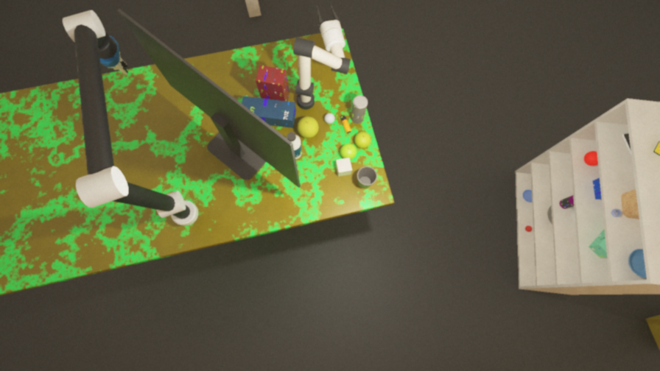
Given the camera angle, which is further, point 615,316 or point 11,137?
point 615,316

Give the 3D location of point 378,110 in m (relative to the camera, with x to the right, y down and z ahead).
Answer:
(0.326, -0.509, 2.570)

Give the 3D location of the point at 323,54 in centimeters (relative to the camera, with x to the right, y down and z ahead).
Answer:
(-2.3, -43.5, 126.0)

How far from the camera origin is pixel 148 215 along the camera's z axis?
1382 millimetres

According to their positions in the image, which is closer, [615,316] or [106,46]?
[106,46]

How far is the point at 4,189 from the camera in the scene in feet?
4.583

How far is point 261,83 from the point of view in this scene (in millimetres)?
1367

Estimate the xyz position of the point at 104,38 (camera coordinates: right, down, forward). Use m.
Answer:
(-0.644, -0.420, 1.090)

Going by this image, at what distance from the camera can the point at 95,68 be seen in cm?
94.0

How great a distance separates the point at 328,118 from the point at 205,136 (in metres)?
0.481

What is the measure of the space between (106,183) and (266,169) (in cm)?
69.7

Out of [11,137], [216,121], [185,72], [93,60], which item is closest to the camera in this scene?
[93,60]

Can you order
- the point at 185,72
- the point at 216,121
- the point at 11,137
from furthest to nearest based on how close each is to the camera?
1. the point at 11,137
2. the point at 216,121
3. the point at 185,72

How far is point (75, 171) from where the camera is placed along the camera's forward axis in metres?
1.423

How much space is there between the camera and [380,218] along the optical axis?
2360 millimetres

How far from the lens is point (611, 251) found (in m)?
1.575

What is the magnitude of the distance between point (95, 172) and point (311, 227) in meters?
1.607

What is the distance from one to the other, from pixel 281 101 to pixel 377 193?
505 millimetres

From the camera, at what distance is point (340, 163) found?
1403 mm

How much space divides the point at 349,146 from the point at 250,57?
581mm

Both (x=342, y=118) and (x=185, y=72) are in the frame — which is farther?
(x=342, y=118)

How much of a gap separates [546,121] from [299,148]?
6.556 ft

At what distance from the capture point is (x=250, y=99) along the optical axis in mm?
1448
